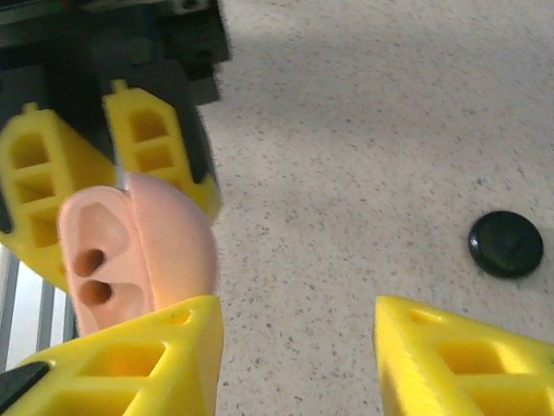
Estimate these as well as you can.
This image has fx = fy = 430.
1. Taking the peach earbud located at x=121, y=257 as reference, does the round black puck located at x=504, y=241 lie to the right or left of it in the picture?
right
2. Does moving the round black puck located at x=504, y=241 to where the peach earbud located at x=121, y=257 is mean moving it farther from the camera or closer to the camera?
closer
